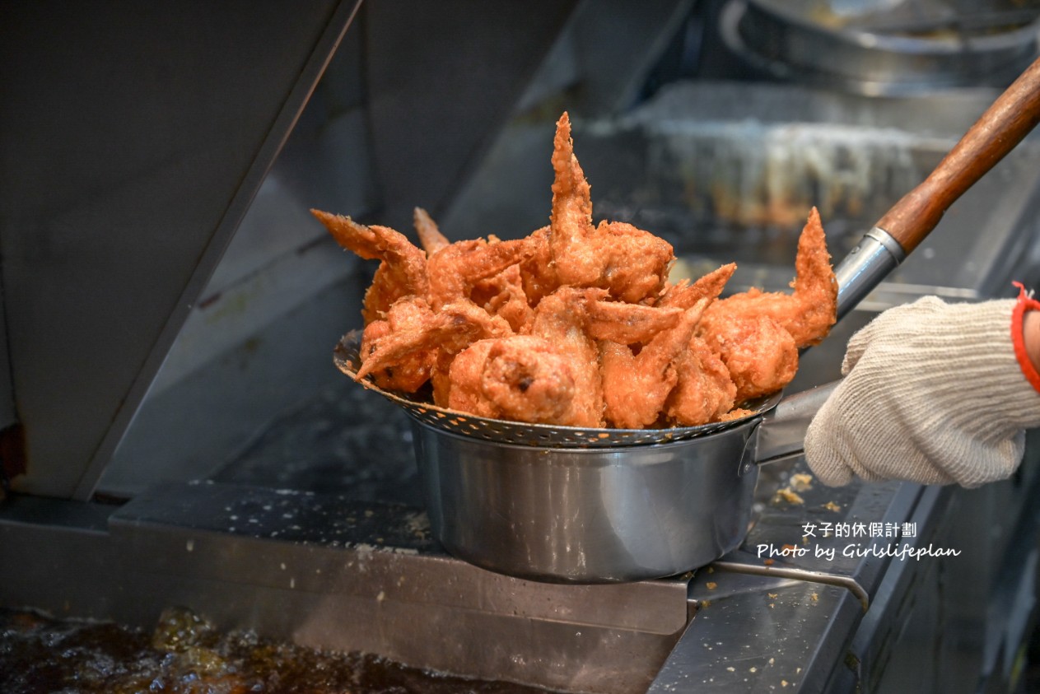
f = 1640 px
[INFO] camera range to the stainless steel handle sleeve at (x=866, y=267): 105 cm
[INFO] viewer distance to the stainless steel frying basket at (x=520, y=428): 92 cm
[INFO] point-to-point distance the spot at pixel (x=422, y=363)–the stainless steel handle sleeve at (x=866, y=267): 29 cm
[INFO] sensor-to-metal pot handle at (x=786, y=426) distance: 101 cm
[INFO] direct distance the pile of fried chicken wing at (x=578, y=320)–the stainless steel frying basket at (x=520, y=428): 9 cm
